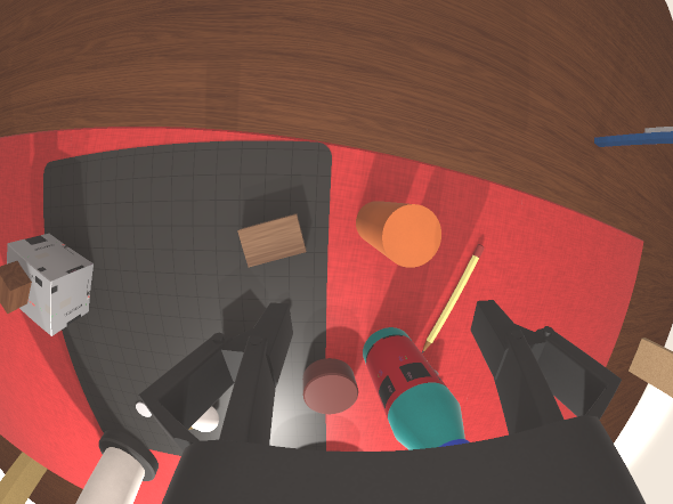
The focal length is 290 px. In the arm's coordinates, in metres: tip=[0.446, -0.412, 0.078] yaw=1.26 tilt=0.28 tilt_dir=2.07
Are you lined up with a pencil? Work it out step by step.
Pencil: at (454, 297)
Spot straight below the gripper: (345, 260)
Gap right in the image: about 0.100 m
Gap up in the image: about -0.039 m
Image right, in the arm's axes = (cos(yaw), sin(yaw)) = (cos(1.26), sin(1.26)) = (0.306, 0.952)
Image up, in the arm's axes = (-sin(yaw), cos(yaw)) = (-0.952, 0.306)
Move = gap right * image right + gap up * image up = 0.100 * (0.306, 0.952) + (-0.039) * (-0.952, 0.306) = (0.068, 0.083) m
Target = tip + move = (0.446, -0.412) + (0.068, 0.083) = (0.514, -0.329) m
Length of the move = sqrt(0.068^2 + 0.083^2) = 0.107 m
Lined up (within 0.02 m)? 0.107 >= 0.02, so no
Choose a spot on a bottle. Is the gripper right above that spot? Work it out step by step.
Bottle: at (412, 392)
Spot straight below the gripper: (345, 260)
Gap right in the image: about 0.027 m
Gap up in the image: about -0.068 m
Image right, in the arm's axes = (cos(yaw), sin(yaw)) = (cos(1.26), sin(1.26)) = (0.306, 0.952)
Image up, in the arm's axes = (-sin(yaw), cos(yaw)) = (-0.952, 0.306)
Move = gap right * image right + gap up * image up = 0.027 * (0.306, 0.952) + (-0.068) * (-0.952, 0.306) = (0.073, 0.005) m
Target = tip + move = (0.446, -0.412) + (0.073, 0.005) = (0.519, -0.407) m
Length of the move = sqrt(0.073^2 + 0.005^2) = 0.073 m
Lined up (within 0.02 m)? 0.073 >= 0.02, so no
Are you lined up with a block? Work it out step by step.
Block: at (272, 240)
Spot straight below the gripper: (345, 260)
Gap right in the image: about -0.058 m
Gap up in the image: about 0.021 m
Image right, in the arm's axes = (cos(yaw), sin(yaw)) = (cos(1.26), sin(1.26)) = (0.306, 0.952)
Image up, in the arm's axes = (-sin(yaw), cos(yaw)) = (-0.952, 0.306)
Move = gap right * image right + gap up * image up = -0.058 * (0.306, 0.952) + 0.021 * (-0.952, 0.306) = (-0.038, -0.049) m
Target = tip + move = (0.446, -0.412) + (-0.038, -0.049) = (0.408, -0.461) m
Length of the move = sqrt((-0.038)^2 + (-0.049)^2) = 0.062 m
Lined up (within 0.02 m)? 0.062 >= 0.02, so no
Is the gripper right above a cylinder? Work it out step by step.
Cylinder: at (400, 232)
Spot straight below the gripper: (345, 260)
Gap right in the image: about 0.019 m
Gap up in the image: about 0.032 m
Image right, in the arm's axes = (cos(yaw), sin(yaw)) = (cos(1.26), sin(1.26)) = (0.306, 0.952)
Image up, in the arm's axes = (-sin(yaw), cos(yaw)) = (-0.952, 0.306)
Move = gap right * image right + gap up * image up = 0.019 * (0.306, 0.952) + 0.032 * (-0.952, 0.306) = (-0.025, 0.028) m
Target = tip + move = (0.446, -0.412) + (-0.025, 0.028) = (0.421, -0.384) m
Length of the move = sqrt((-0.025)^2 + 0.028^2) = 0.038 m
Lined up (within 0.02 m)? 0.038 >= 0.02, so no
